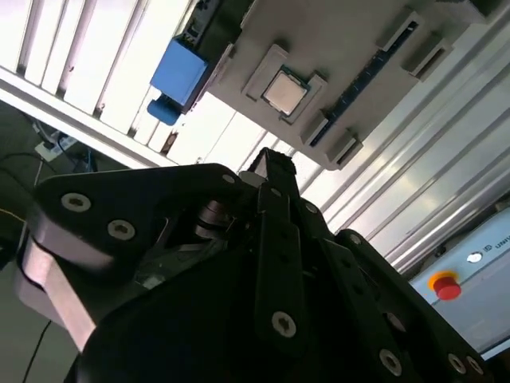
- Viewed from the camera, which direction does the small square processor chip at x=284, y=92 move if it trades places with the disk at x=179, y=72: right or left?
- left
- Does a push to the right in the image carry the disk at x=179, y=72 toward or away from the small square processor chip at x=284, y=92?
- toward
